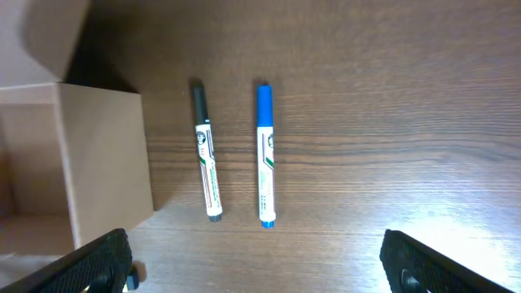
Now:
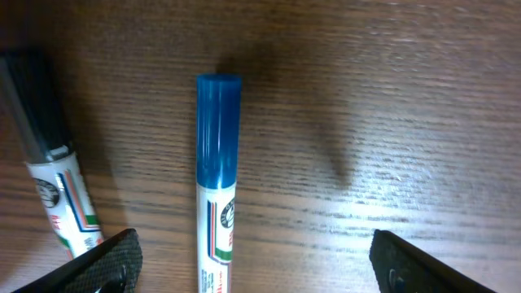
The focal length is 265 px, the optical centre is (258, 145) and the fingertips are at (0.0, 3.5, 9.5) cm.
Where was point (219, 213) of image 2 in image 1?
[267, 139]
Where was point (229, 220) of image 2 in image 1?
[271, 144]
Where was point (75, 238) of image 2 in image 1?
[207, 160]
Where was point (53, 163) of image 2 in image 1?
[204, 125]
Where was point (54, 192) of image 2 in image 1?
[203, 137]
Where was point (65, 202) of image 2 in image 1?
[206, 142]
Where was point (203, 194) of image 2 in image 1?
[259, 130]
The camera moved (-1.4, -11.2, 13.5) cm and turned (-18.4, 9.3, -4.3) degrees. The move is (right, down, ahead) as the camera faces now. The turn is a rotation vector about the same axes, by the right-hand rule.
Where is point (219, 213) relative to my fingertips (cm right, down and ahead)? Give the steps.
In image 1: (267, 139)
Lens distortion: small
Corrected for the turn = (267, 139) rotated by (18.4, -9.3, 4.3) degrees = (227, 49)
Parallax in y = 49 - 213 = -164 px
Pixels from centre = 49 - 145 = -96 px
Depth = (focal length · move down - pixels from centre · move ahead) / parallax = (265 · (-11.2) - (-96) · 13.5) / (-164) = (-2968 - (-1296)) / (-164) = -1672 / (-164) = 10.2 cm
Right of the camera = (x - centre x) · depth / focal length = (219 - 258) · 10.2 / 265 = -1.5 cm
Down from the camera = (y - centre y) · depth / focal length = (213 - 145) · 10.2 / 265 = 2.6 cm
Offset = (right, down, depth) - fingertips = (-1.5, 2.6, 10.2) - (0.0, 3.5, 9.5) = (-1.5, -0.9, 0.7) cm
Between the fingers? maybe
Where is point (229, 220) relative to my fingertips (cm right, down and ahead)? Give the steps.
In image 1: (271, 144)
Lens distortion: small
Corrected for the turn = (271, 144) rotated by (18.4, -9.3, 4.3) degrees = (230, 55)
Parallax in y = 55 - 220 = -165 px
Pixels from centre = 55 - 145 = -90 px
Depth = (focal length · move down - pixels from centre · move ahead) / parallax = (265 · (-11.2) - (-90) · 13.5) / (-165) = (-2968 - (-1215)) / (-165) = -1753 / (-165) = 10.6 cm
Right of the camera = (x - centre x) · depth / focal length = (229 - 258) · 10.6 / 265 = -1.2 cm
Down from the camera = (y - centre y) · depth / focal length = (220 - 145) · 10.6 / 265 = 3.0 cm
Offset = (right, down, depth) - fingertips = (-1.2, 3.0, 10.6) - (0.0, 3.5, 9.5) = (-1.2, -0.5, 1.1) cm
Between the fingers? maybe
